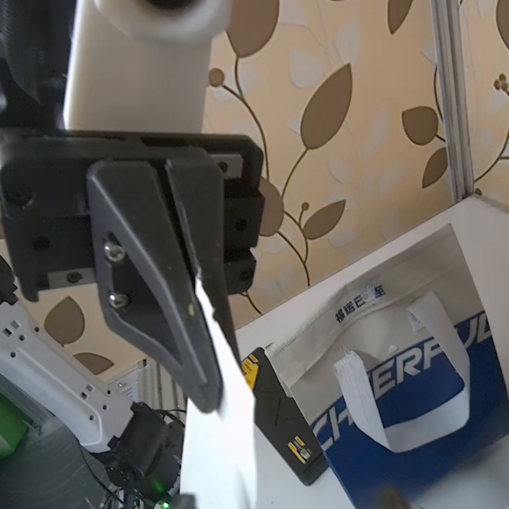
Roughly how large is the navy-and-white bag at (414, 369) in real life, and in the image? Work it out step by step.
Actual size ≈ 18.7 cm
Opposite edges: (313, 430), (489, 326)
Size in pixels = √((489 − 313)² + (430 − 326)²) = 204 px
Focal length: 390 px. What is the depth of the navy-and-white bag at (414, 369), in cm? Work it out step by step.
Distance from the camera = focal length × actual size ÷ size in pixels = 390 × 18.7 ÷ 204 = 35.8 cm
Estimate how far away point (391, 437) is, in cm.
37.2
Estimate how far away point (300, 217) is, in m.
0.815
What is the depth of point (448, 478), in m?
0.450
